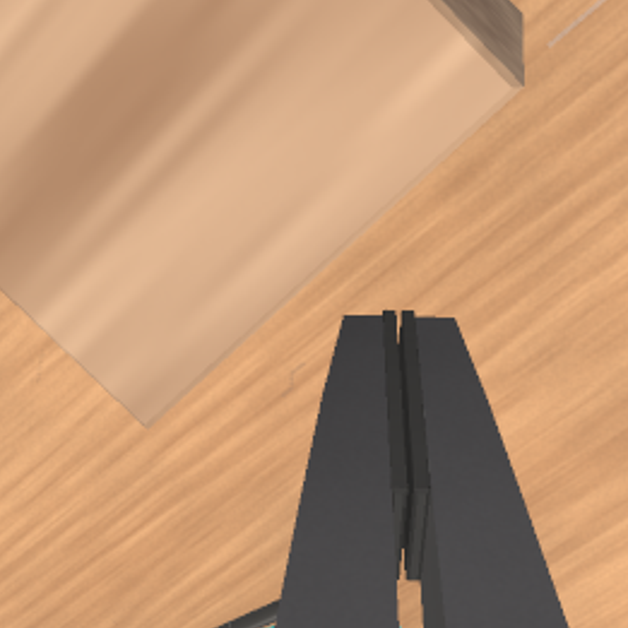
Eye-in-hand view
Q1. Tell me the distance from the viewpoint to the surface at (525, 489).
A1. 18.3 centimeters

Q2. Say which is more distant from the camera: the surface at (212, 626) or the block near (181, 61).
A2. the surface at (212, 626)

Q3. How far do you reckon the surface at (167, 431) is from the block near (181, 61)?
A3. 10.4 centimeters

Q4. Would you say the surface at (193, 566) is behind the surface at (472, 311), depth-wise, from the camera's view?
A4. yes

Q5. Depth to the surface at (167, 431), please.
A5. 19.2 centimeters

